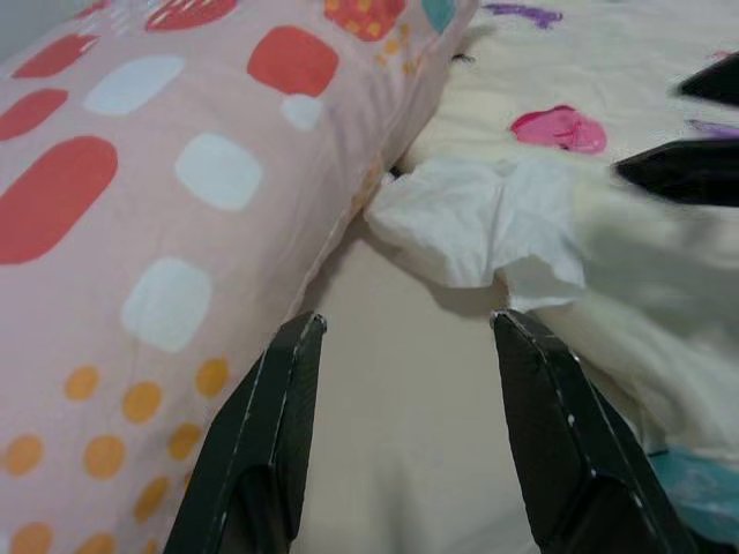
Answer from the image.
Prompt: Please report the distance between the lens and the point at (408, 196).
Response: About 32.1 centimetres

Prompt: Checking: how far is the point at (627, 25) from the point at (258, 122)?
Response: About 52.3 centimetres

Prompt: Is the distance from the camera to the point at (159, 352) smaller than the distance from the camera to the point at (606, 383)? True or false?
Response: True

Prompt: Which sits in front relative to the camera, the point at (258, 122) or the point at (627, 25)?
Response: The point at (258, 122)

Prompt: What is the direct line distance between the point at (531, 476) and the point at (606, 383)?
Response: About 23.2 centimetres

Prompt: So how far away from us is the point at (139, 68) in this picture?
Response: About 26.8 centimetres

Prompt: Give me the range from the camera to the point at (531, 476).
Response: About 8.4 centimetres

